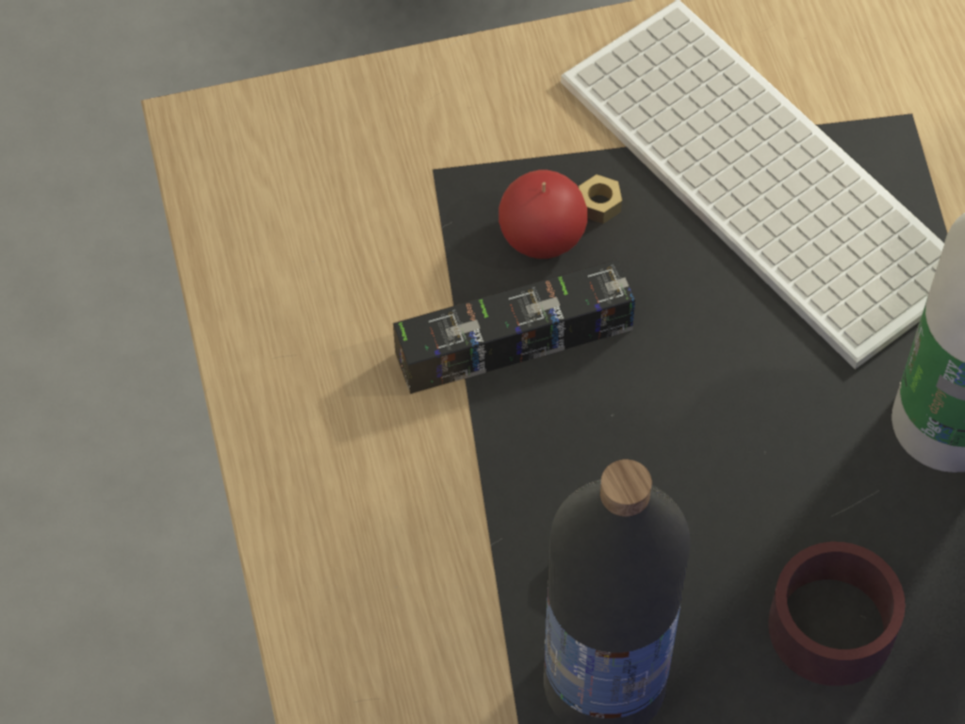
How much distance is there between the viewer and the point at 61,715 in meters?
2.286

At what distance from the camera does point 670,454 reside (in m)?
1.681

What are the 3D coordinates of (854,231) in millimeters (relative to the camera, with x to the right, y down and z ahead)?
(296, -104, 1763)

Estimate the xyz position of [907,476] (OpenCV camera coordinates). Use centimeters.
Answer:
(32.2, 8.7, 167.0)

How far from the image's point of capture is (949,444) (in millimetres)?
1637

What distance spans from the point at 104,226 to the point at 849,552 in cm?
126.6

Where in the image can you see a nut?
[604, 189]

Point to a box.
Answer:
[514,326]

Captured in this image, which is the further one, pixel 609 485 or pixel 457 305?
pixel 457 305

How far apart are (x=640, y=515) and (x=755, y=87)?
61.3 centimetres

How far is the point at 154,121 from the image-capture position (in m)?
1.844

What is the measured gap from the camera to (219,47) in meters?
2.727

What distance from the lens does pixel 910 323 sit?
1.727 m

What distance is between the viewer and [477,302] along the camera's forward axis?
169.7 centimetres

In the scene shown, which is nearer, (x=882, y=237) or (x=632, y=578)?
(x=632, y=578)

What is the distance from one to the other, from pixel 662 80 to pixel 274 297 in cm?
37.4

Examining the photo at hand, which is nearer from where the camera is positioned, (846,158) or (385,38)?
(846,158)

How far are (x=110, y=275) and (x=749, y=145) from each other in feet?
3.270

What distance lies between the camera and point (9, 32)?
8.994 feet
